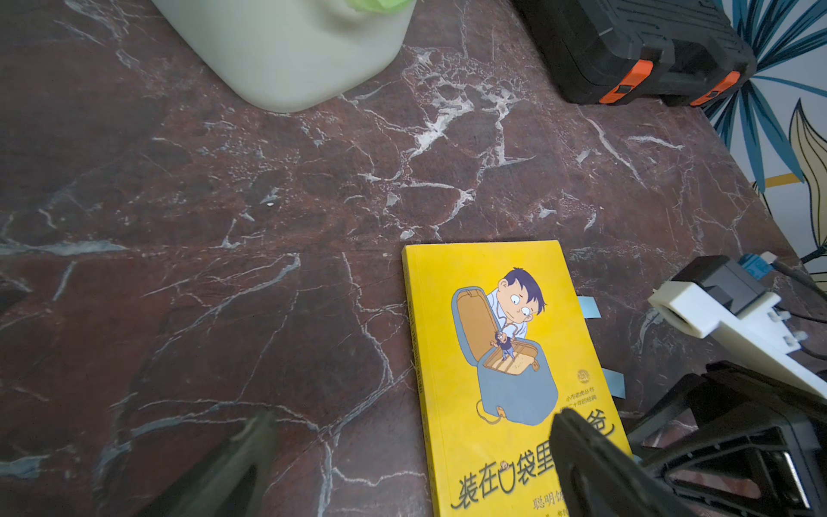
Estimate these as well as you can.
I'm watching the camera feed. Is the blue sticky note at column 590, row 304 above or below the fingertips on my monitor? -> Above.
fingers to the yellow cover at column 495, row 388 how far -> About 12.9 centimeters.
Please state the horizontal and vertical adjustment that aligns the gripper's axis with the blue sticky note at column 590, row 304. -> Right by 17.2 centimeters and down by 7.6 centimeters.
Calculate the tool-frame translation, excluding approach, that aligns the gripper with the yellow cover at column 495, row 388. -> Right by 5.9 centimeters and down by 8.2 centimeters.
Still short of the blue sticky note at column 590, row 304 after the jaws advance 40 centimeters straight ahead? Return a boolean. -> False
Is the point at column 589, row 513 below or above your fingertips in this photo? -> Below.
